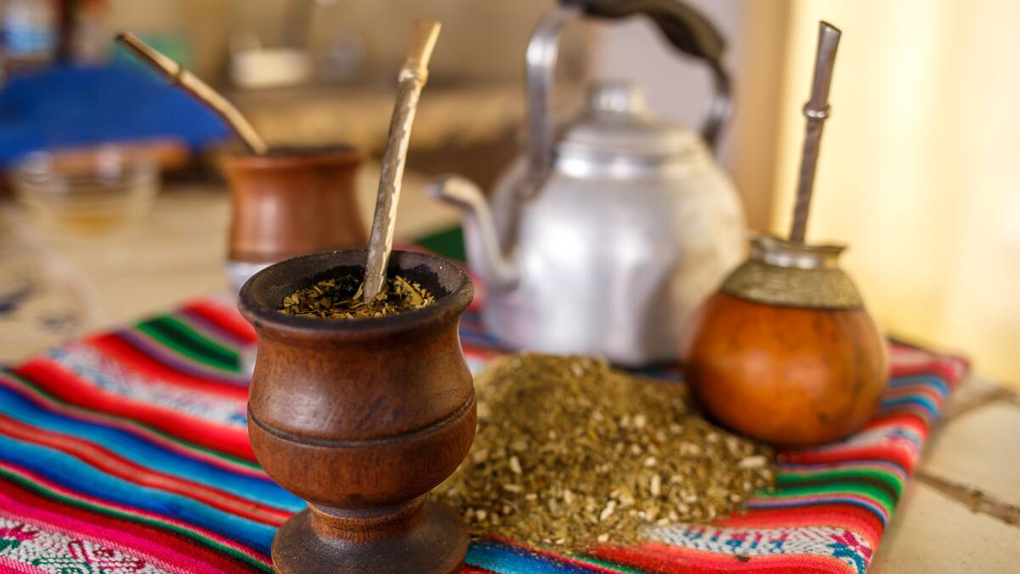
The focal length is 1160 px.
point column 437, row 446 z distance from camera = 40.5 cm
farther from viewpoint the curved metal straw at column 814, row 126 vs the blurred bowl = The blurred bowl
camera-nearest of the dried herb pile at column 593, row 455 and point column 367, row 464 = Point column 367, row 464
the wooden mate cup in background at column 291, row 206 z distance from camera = 56.8 cm
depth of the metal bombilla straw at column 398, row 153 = 44.7 cm
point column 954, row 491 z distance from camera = 51.0 cm
